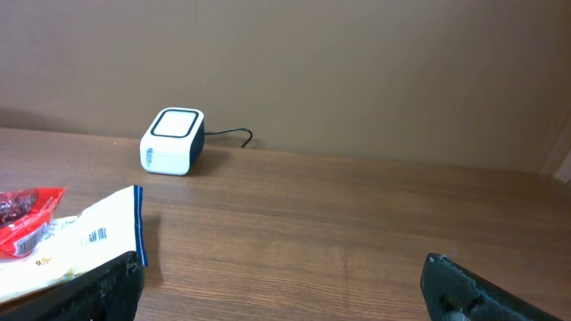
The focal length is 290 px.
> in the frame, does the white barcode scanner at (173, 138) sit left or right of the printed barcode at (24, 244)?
right
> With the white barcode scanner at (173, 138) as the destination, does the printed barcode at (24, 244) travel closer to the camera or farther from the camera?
farther
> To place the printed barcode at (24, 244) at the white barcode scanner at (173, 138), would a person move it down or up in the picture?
up
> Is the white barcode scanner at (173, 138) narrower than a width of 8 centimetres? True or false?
false
